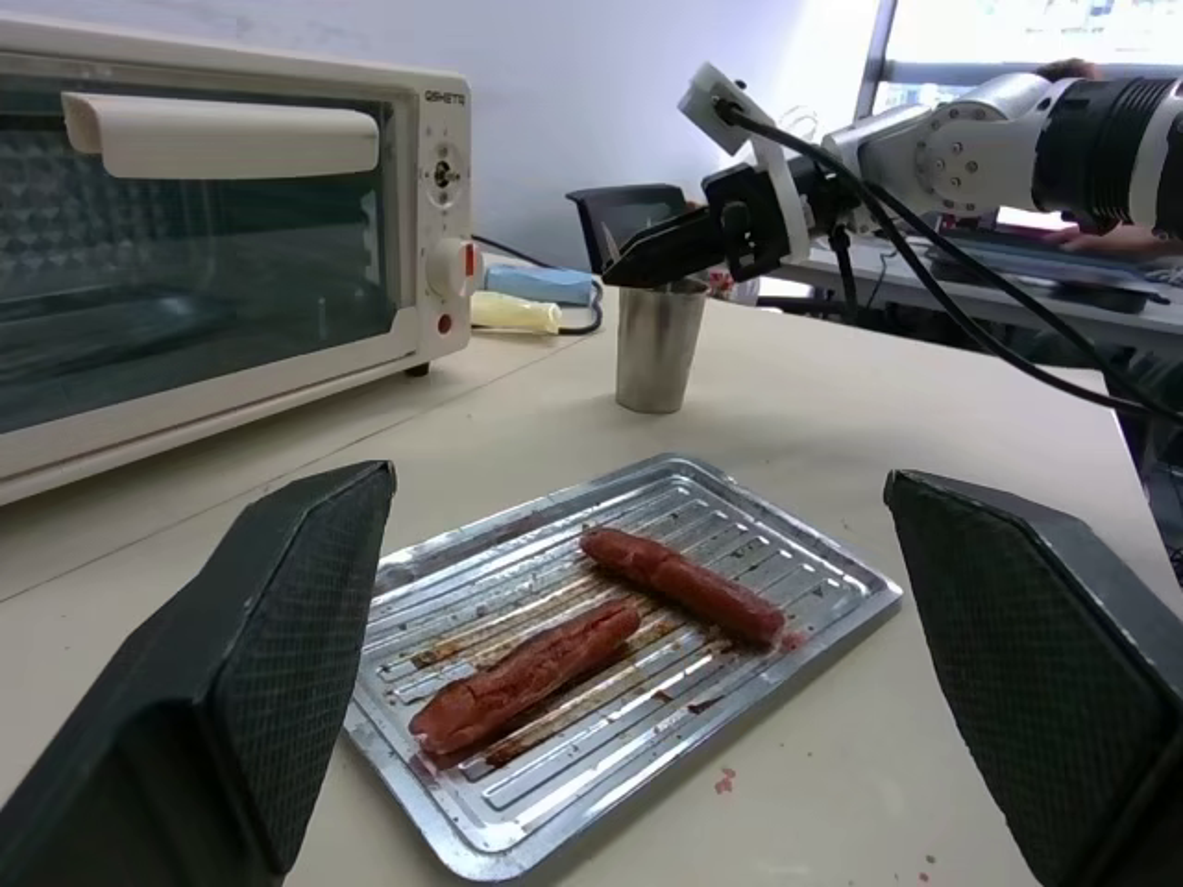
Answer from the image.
**Scrolling through this picture from its lower end, which of the sausage or the cup do you come across first?**
the sausage

**If the cup were spun around to face directly toward the sausage, which side of the picture would it be facing, left or right?**
left

**If the camera were focused on the cup, would switching to the sausage mean focusing nearer?**
yes

**Trimming the picture strip by strip from its bottom, does the sausage survive longer than the cup?**
no

**Suppose a light puff of air blows the cup slightly toward the camera's left. Do the cup and the sausage end up closer together or further apart?**
closer together

